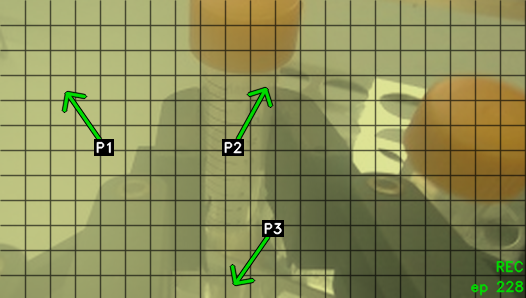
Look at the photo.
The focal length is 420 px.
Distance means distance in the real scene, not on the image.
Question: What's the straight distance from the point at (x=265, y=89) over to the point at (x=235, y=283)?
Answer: 7.5 centimeters

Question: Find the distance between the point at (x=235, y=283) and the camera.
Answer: 13.3 centimeters

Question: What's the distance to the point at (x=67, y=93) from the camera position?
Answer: 27.1 centimeters

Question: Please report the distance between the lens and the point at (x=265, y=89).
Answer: 8.2 centimeters

